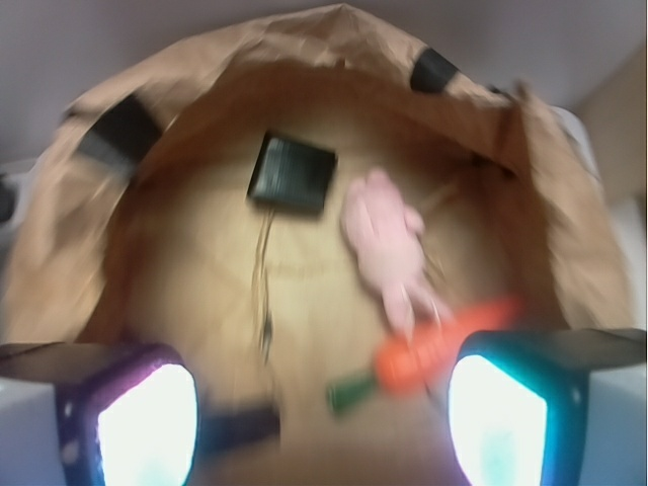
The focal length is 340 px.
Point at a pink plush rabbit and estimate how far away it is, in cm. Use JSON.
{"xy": [383, 228], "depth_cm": 20.1}
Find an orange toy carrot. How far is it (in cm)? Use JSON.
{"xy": [406, 367], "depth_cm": 18.7}
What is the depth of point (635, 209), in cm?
22.4
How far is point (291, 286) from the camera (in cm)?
21.7
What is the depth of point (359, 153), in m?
0.234
